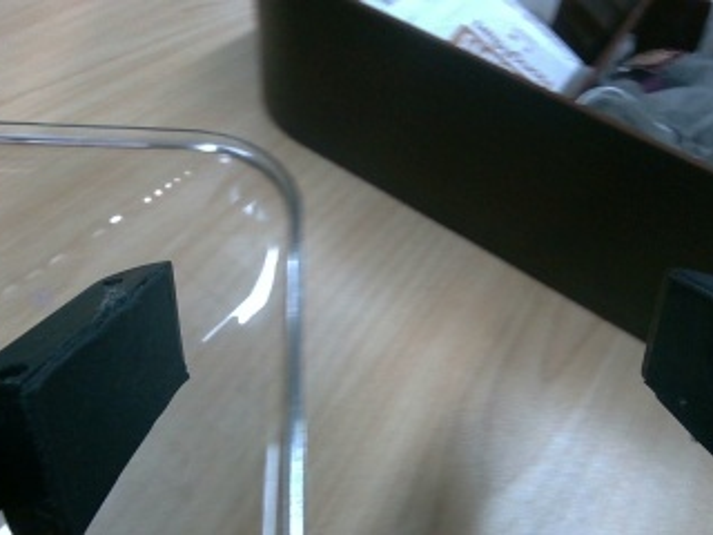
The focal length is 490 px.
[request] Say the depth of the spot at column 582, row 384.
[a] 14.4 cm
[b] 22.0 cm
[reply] [a] 14.4 cm
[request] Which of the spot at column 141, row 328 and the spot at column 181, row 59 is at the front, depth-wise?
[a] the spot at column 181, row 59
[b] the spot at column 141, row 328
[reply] [b] the spot at column 141, row 328
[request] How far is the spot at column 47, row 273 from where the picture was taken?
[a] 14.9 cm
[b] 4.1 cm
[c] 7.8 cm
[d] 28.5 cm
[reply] [a] 14.9 cm
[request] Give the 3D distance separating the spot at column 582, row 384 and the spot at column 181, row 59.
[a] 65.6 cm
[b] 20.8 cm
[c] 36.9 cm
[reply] [b] 20.8 cm
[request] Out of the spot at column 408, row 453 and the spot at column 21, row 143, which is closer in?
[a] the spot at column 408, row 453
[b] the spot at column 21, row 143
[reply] [a] the spot at column 408, row 453
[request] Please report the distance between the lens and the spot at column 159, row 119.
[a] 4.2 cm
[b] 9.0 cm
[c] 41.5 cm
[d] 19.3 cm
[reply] [d] 19.3 cm
